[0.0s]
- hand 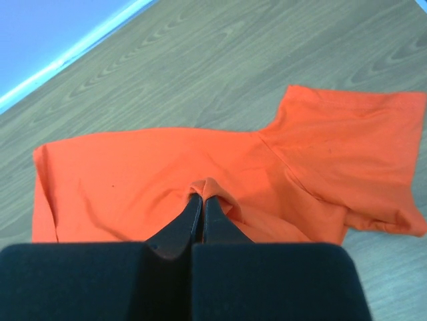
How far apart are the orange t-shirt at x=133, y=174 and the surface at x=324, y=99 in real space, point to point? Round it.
Close to 28 centimeters.
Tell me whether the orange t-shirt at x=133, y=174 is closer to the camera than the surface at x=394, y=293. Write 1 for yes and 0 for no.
0
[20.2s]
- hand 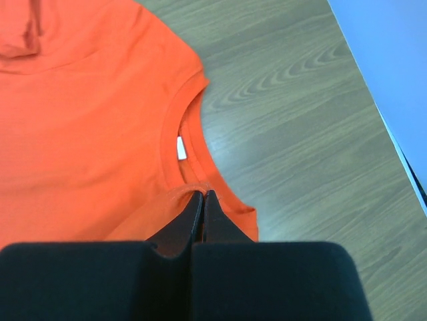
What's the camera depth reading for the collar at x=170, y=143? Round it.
Maybe 31 centimeters.
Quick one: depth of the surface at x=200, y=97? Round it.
Approximately 32 centimeters.
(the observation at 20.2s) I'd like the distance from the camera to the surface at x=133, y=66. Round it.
Estimated at 31 centimeters.
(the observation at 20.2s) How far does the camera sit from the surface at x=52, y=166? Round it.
Depth: 29 centimeters.
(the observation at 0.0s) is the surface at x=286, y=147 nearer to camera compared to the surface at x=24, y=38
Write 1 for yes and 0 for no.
1
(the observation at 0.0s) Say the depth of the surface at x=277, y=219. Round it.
Close to 29 centimeters.
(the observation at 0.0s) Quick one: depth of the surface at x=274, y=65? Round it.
Close to 35 centimeters.
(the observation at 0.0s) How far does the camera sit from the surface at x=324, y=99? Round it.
32 centimeters from the camera.
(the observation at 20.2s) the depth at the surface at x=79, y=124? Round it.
30 centimeters.
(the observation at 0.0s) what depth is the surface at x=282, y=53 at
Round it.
It's 35 centimeters away.
